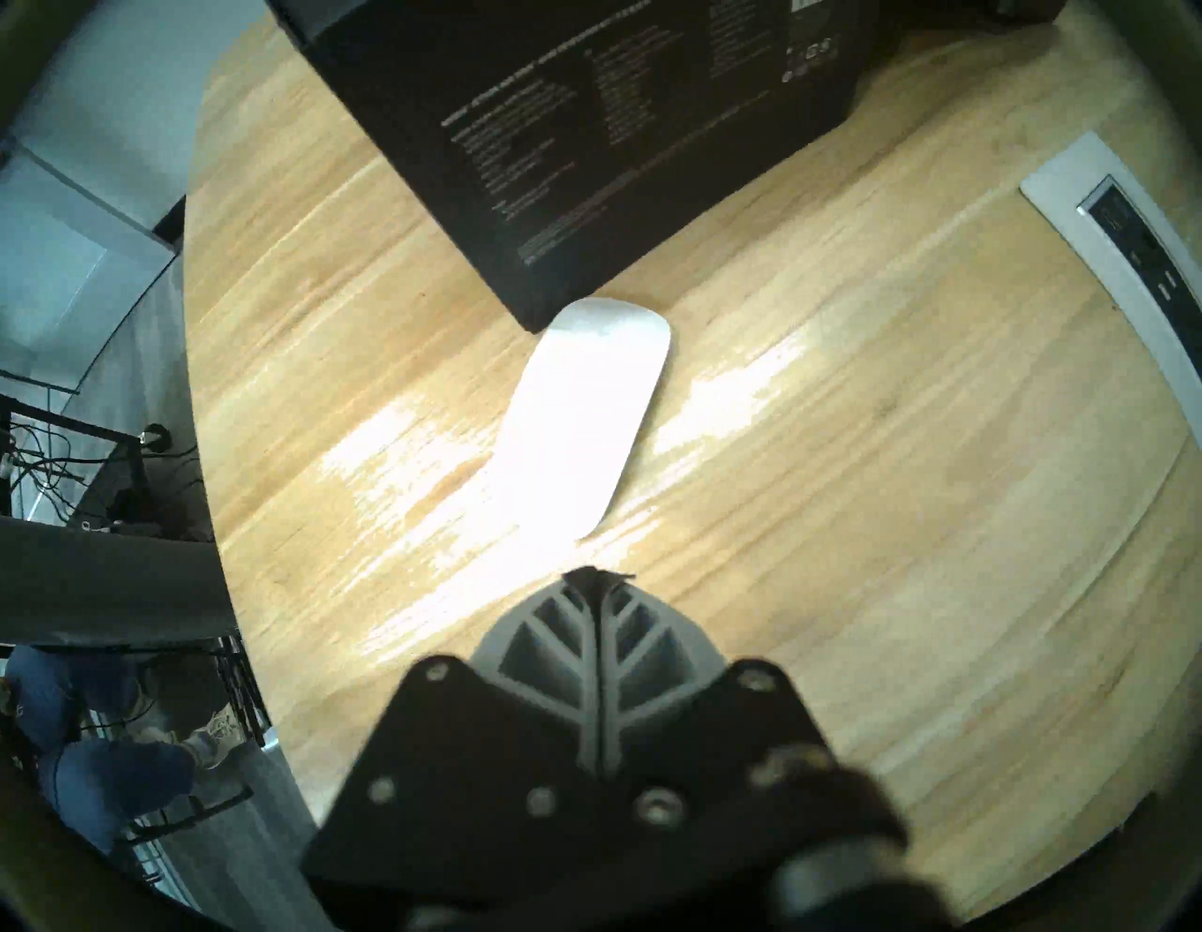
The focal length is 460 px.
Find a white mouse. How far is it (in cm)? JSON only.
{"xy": [569, 428], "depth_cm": 19.4}
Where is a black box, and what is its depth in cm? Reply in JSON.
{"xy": [561, 134], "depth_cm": 13.6}
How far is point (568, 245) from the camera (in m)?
0.183
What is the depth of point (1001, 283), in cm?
18.3
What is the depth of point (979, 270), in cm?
18.6
